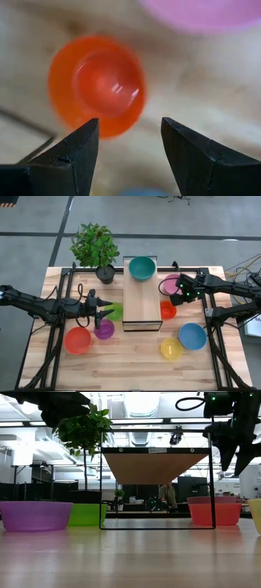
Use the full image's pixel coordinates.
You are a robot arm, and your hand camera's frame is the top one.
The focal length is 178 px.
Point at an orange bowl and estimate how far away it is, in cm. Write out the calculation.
Location: (96, 84)
Opposite edges: (89, 36), (104, 138)
Size in pixels = √((104 - 89)² + (138 - 36)²) = 103 px
True size ≈ 13.6 cm
Depth = focal length × true size / size in pixels = 178 × 13.6 / 103 = 23.5 cm
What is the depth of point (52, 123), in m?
0.287
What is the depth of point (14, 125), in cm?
30.7
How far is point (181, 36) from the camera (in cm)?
21.5
